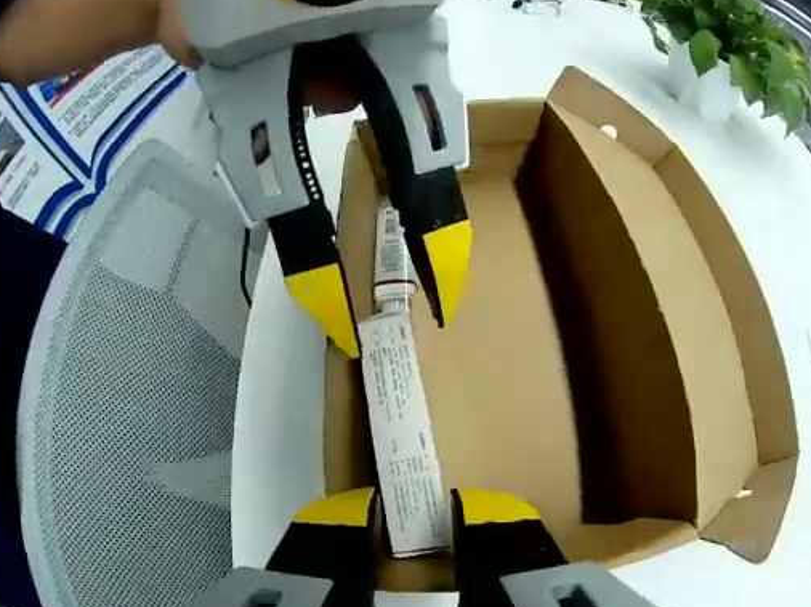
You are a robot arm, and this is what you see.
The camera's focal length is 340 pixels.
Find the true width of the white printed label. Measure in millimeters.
26
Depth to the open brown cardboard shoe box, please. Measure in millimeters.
128
